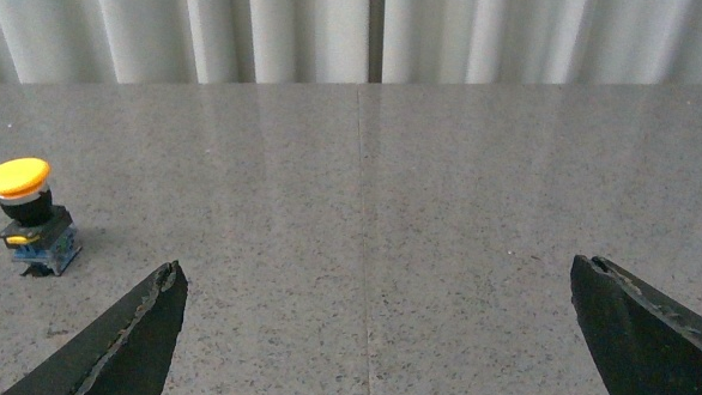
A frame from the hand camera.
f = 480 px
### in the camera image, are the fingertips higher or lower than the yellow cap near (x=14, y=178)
In the camera image, the fingertips appear lower than the yellow cap near (x=14, y=178).

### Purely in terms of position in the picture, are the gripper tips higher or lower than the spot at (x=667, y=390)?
The gripper tips are higher in the picture.

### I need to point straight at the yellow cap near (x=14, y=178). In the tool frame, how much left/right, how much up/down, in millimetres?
Move 204 millimetres to the left and 86 millimetres down.

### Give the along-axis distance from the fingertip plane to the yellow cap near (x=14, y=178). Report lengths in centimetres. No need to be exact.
I'd say 18 centimetres.

